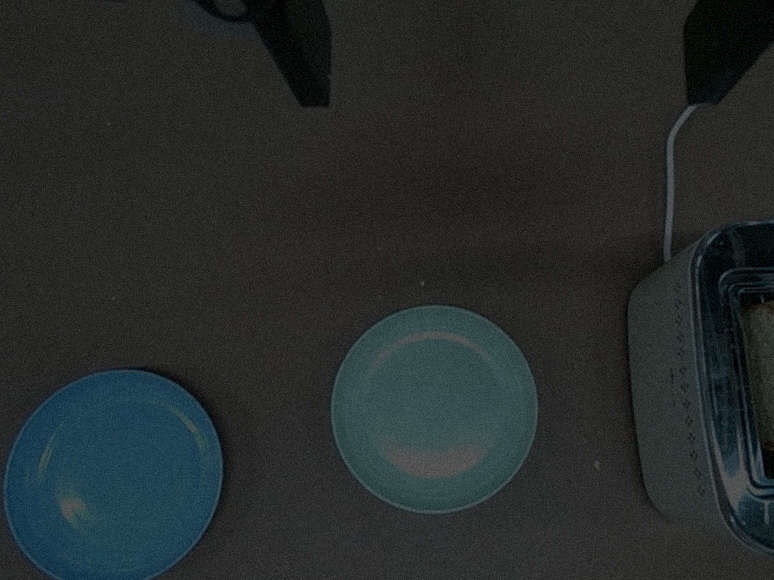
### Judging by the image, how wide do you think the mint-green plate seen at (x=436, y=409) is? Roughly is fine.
Roughly 20cm.

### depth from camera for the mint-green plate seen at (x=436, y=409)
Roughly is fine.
Around 59cm.

